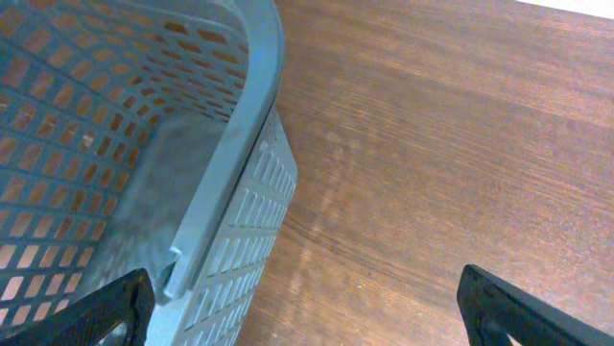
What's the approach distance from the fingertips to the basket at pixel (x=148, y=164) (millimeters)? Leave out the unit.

331

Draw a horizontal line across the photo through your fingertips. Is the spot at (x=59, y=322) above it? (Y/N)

N

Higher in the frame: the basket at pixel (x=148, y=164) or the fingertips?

the basket at pixel (x=148, y=164)

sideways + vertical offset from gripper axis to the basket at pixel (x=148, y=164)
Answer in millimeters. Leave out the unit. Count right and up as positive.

(-228, -111)

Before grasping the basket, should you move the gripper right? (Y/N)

N

